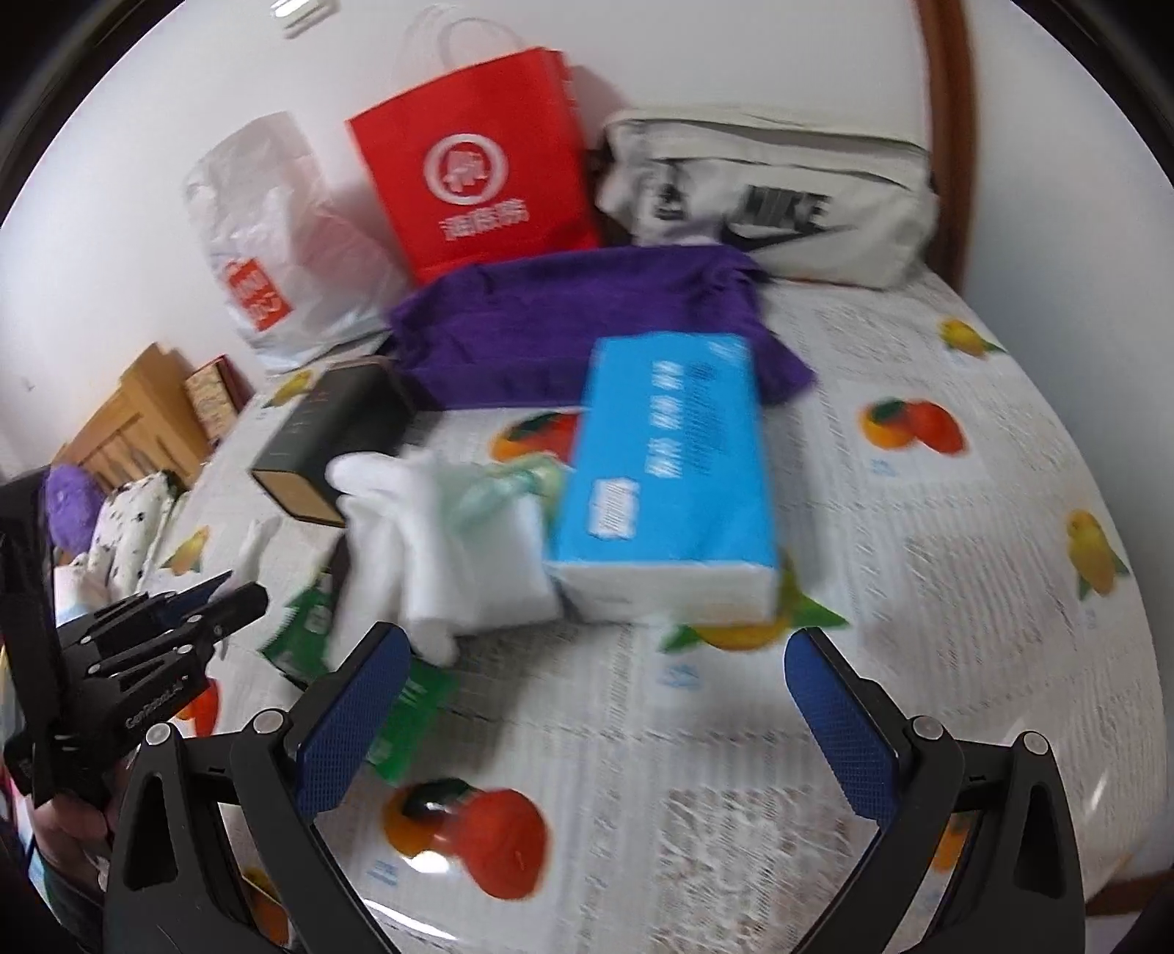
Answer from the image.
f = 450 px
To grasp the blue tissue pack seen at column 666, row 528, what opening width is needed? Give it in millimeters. 83
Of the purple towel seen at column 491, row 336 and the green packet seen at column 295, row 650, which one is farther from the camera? purple towel
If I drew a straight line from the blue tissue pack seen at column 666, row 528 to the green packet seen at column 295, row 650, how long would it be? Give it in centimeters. 20.1
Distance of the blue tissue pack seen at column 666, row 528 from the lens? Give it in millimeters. 169
